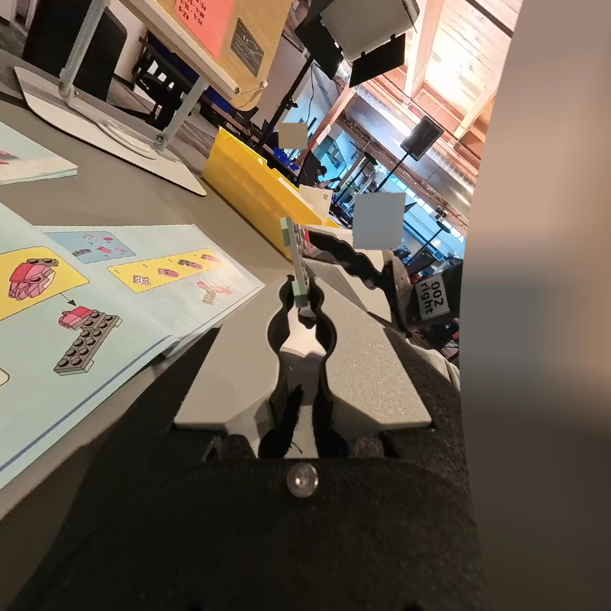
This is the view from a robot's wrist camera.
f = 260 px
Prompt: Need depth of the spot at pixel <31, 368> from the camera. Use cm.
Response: approximately 10.7 centimeters

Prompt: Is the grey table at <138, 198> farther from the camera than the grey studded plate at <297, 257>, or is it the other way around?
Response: the grey table

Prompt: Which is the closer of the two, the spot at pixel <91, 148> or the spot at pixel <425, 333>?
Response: the spot at pixel <91, 148>

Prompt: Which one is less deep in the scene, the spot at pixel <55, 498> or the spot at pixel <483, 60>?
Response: the spot at pixel <55, 498>

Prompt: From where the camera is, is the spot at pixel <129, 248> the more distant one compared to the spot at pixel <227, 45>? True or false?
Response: false

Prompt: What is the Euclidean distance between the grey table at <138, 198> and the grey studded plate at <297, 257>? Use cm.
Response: approximately 27.5 centimeters

